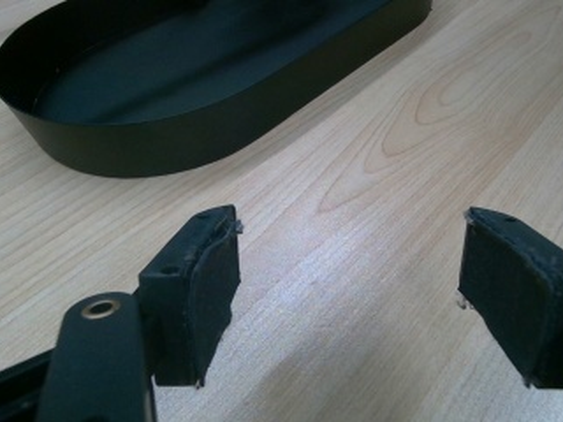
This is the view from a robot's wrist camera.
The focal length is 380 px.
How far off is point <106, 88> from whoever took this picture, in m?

0.228 metres

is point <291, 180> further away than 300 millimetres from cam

no

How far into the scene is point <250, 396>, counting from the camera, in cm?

11.8 centimetres

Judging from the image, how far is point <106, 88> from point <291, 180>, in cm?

13.1 centimetres

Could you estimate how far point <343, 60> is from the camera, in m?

0.210 metres

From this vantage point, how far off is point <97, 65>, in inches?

9.6 inches

